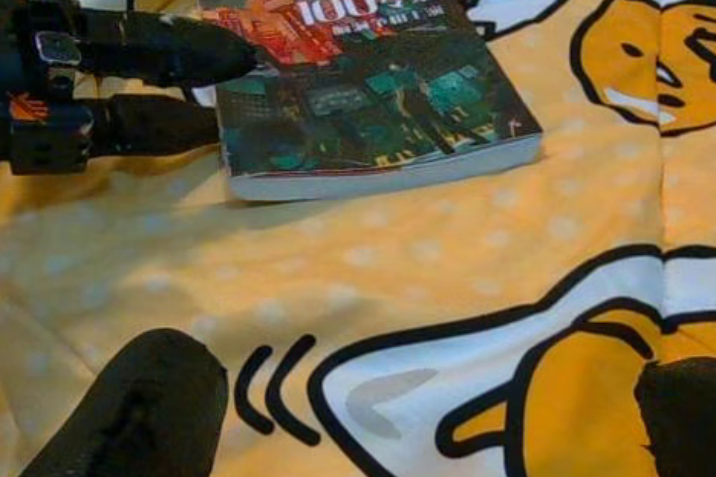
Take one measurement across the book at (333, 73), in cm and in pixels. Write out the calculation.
True size ≈ 14.0 cm
Edges: (216, 93), (486, 47)
Size in the image = √((486 − 216)² + (93 − 47)²) = 274 px
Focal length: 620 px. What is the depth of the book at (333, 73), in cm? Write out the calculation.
Depth = focal length × true size ÷ size in the image = 620 × 14.0 ÷ 274 = 31.7 cm
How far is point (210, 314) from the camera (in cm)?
25.1
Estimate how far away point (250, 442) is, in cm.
22.8
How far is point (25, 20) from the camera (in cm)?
21.8
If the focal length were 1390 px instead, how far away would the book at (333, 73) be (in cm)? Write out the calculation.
Depth = focal length × true size ÷ size in the image = 1390 × 14.0 ÷ 274 = 71.0 cm
